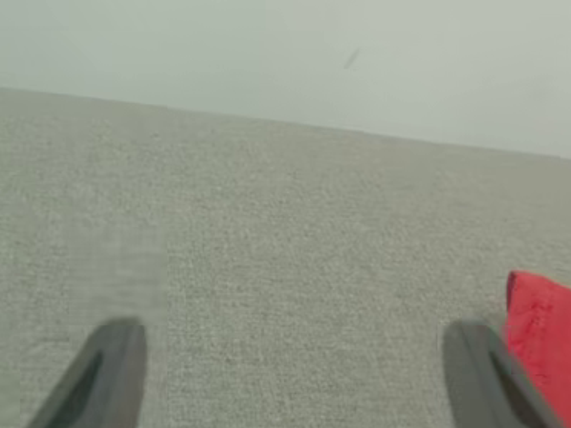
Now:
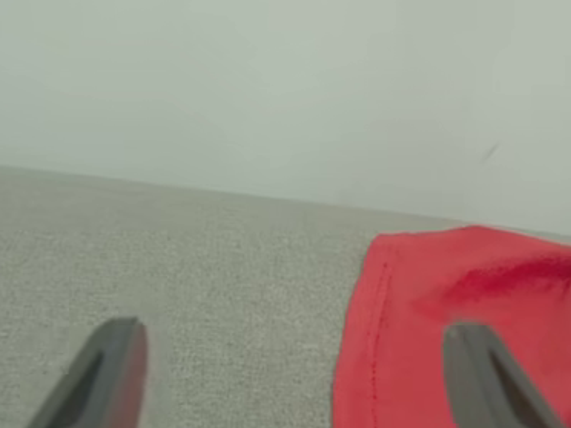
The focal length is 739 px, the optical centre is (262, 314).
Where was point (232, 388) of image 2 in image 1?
[11, 288]
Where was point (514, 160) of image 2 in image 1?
[373, 69]
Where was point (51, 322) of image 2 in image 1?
out of view
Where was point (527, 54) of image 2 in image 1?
out of view
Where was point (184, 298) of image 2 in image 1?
out of view
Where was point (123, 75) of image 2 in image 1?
out of view
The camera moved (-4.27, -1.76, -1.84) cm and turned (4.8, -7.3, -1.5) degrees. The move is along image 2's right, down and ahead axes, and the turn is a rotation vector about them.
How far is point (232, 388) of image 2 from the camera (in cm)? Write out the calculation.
Match in image 1: (11, 288)
Lens distortion: small
Without the rotation = (11, 288) rotated by (-4.8, 7.3, 1.5) degrees = (112, 345)
Disparity in x = 112 - 232 = -120 px
Pixels from centre = 112 - 262 = -150 px
Depth = (focal length × move right - pixels from centre × move ahead) / disparity = (739 × (-4.27) - (-150) × (-1.84)) / (-120) = (-3155.53 - 276) / (-120) = -3431.53 / (-120) = 28.6 cm
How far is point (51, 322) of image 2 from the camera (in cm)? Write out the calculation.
Match in image 1: out of view, so can't triangulate
Depth ≈ 30.7 cm
